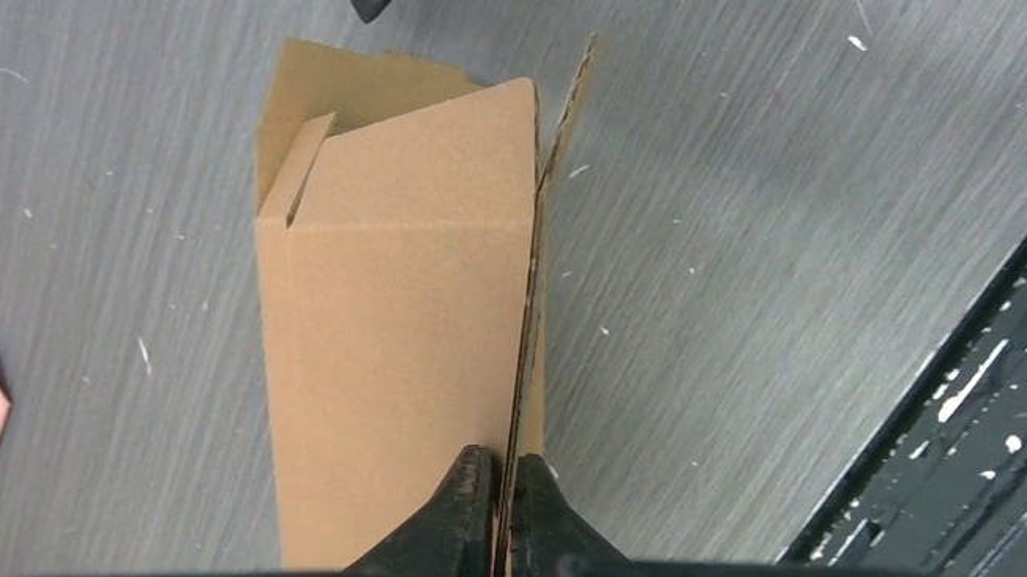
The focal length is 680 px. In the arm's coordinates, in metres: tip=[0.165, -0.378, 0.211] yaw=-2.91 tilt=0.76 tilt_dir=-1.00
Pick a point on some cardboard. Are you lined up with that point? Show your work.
Cardboard: pixel (395, 148)
Spot straight below the gripper: (625, 358)
Gap right in the image ~ -0.037 m
Gap up in the image ~ 0.073 m
Image right, in the arm's axes = (cos(yaw), sin(yaw)) = (cos(-2.91), sin(-2.91)) = (-0.973, -0.230)
Image up, in the arm's axes = (-sin(yaw), cos(yaw)) = (0.230, -0.973)
Move = gap right * image right + gap up * image up = -0.037 * (-0.973, -0.230) + 0.073 * (0.230, -0.973) = (0.053, -0.063) m
Target = tip + move = (0.165, -0.378) + (0.053, -0.063) = (0.218, -0.441) m
Distance to move = sqrt(0.053**2 + (-0.063)**2) = 0.082 m
Lined up (within 0.02 m)? 0.082 >= 0.02, so no
